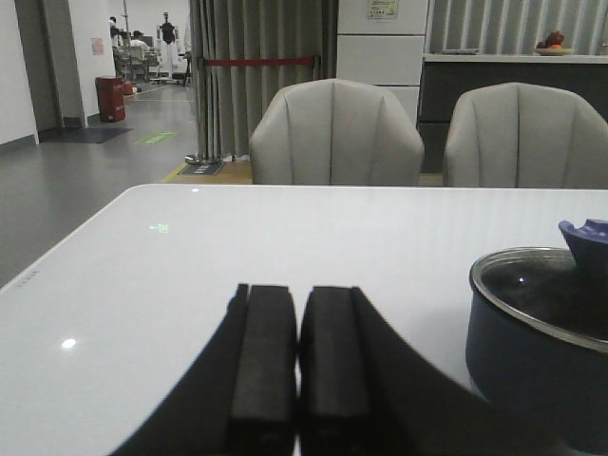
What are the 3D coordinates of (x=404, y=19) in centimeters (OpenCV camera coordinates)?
(60.7, -114.6, 286.5)

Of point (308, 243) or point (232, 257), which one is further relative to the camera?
point (308, 243)

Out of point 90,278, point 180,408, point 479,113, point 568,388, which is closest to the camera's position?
point 180,408

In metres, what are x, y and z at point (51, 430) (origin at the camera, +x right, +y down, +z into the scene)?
(-0.180, 0.159, 0.334)

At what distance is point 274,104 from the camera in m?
1.305

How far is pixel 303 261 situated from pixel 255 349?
0.509m

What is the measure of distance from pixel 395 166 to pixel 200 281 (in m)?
0.845

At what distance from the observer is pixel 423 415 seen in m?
0.067

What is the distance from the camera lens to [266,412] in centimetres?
7.4

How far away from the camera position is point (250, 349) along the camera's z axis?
3.49 inches

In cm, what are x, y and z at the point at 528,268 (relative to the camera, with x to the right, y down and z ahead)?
(18.8, 5.2, 39.5)

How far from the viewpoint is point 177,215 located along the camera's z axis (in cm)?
73.1

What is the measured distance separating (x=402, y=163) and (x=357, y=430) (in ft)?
4.004

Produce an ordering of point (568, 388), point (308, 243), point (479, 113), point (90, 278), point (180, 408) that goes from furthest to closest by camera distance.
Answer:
point (479, 113) → point (308, 243) → point (90, 278) → point (568, 388) → point (180, 408)

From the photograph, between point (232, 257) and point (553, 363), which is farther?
point (232, 257)

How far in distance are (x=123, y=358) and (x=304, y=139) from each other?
984mm

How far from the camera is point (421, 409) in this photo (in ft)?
0.225

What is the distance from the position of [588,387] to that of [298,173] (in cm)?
107.8

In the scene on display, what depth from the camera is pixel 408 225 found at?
0.717 meters

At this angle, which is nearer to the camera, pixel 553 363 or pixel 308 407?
pixel 308 407

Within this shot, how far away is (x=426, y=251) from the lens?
62.8 centimetres

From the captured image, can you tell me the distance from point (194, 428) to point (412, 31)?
3.103m

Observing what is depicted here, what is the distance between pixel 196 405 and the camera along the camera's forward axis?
7.0 cm
